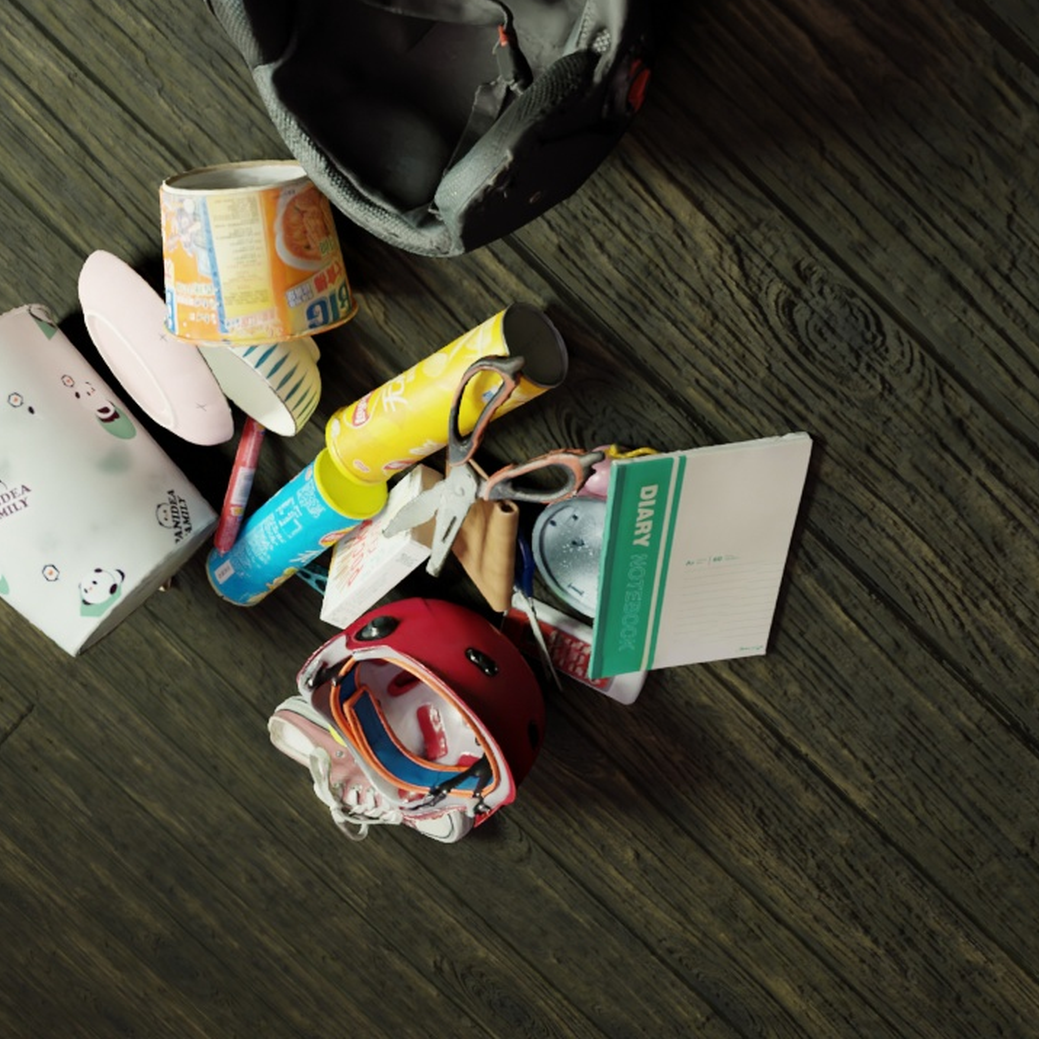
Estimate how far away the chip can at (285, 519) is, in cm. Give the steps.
Opposite edges: (221, 596), (353, 477)
True span across the line of sight ~ 16.1 cm
Span in pixels = sqrt((353 - 221)**2 + (596 - 477)**2) = 178 px
Focal length ~ 1330 px
Distance from the camera = focal length * true span / span in pixels = 1330 * 16.1 / 178 = 120.3 cm
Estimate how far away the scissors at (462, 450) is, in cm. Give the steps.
Opposite edges: (431, 575), (584, 453)
True span across the line of sight ~ 14.7 cm
Span in pixels = sqrt((584 - 431)**2 + (575 - 453)**2) = 196 px
Distance from the camera = focal length * true span / span in pixels = 1330 * 14.7 / 196 = 99.8 cm
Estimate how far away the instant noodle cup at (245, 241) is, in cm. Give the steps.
Opposite edges: (162, 252), (342, 252)
True span across the line of sight ~ 13.7 cm
Span in pixels = 342 - 162 = 180 px
Distance from the camera = focal length * true span / span in pixels = 1330 * 13.7 / 180 = 101.2 cm
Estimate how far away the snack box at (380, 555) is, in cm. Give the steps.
Opposite edges: (441, 475), (323, 594)
True span across the line of sight ~ 14.6 cm
Span in pixels = sqrt((441 - 323)**2 + (594 - 475)**2) = 168 px
Distance from the camera = focal length * true span / span in pixels = 1330 * 14.6 / 168 = 115.6 cm
